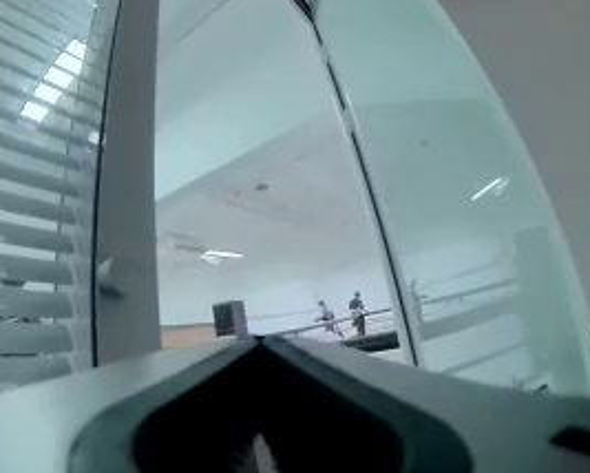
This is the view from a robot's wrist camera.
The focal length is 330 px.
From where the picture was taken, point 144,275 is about 23.9 cm away.
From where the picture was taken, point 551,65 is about 105.0 cm away.
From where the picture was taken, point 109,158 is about 23.5 cm away.
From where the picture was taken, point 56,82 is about 21.3 cm away.
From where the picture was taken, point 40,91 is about 20.1 cm away.
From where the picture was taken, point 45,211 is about 19.4 cm away.
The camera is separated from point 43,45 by 20.4 cm.
